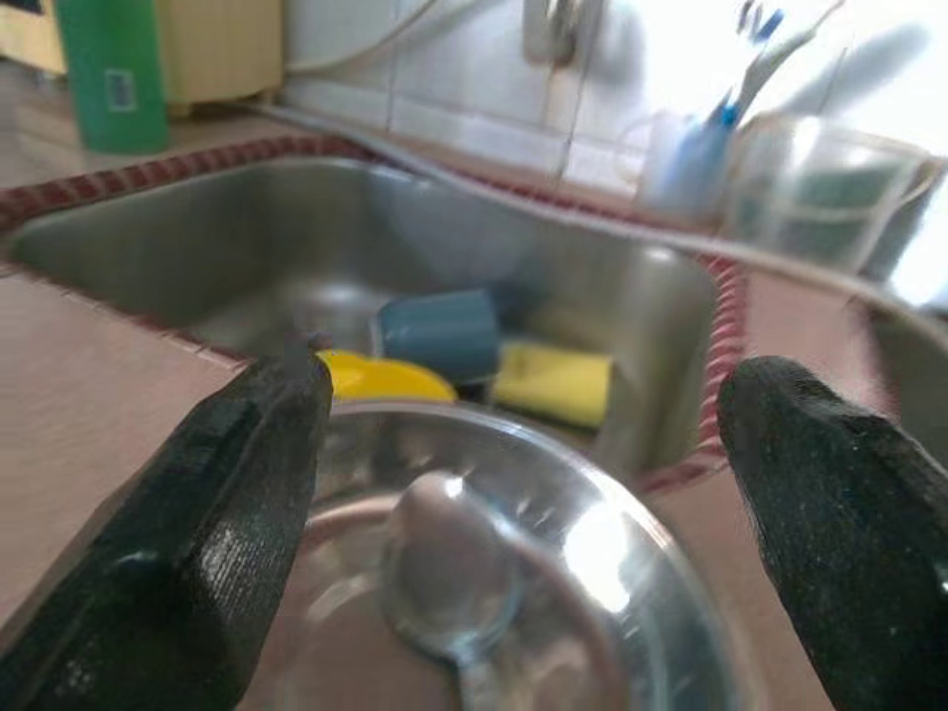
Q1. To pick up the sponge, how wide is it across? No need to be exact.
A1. Approx. 9 cm.

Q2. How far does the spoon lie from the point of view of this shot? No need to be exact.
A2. Approx. 17 cm.

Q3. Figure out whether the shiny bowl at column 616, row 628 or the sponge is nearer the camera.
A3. The shiny bowl.

